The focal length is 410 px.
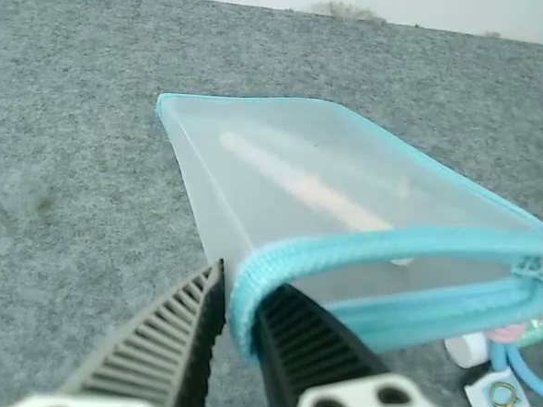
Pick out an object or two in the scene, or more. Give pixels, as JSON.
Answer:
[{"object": "long pale stick", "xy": [302, 188]}]

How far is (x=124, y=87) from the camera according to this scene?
12.35 inches

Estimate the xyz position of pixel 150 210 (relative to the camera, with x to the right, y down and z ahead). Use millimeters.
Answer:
(-72, 4, 247)

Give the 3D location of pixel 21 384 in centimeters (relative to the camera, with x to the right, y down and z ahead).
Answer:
(-11.0, 8.0, 18.3)

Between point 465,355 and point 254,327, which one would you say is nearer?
point 254,327

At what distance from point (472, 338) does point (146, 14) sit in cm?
36.1

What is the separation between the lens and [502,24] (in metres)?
0.419

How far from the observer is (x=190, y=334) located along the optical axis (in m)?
0.097

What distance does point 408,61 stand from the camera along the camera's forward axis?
14.77 inches

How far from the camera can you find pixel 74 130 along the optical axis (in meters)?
0.281

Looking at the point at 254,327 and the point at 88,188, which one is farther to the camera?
the point at 88,188

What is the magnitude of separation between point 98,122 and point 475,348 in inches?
10.50

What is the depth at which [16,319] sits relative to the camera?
20.0 cm

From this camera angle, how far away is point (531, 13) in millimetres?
410

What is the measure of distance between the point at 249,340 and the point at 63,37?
1.084 feet

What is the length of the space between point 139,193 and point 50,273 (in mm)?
66

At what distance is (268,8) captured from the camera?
40.9 cm

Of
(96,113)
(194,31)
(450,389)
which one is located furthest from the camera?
(194,31)
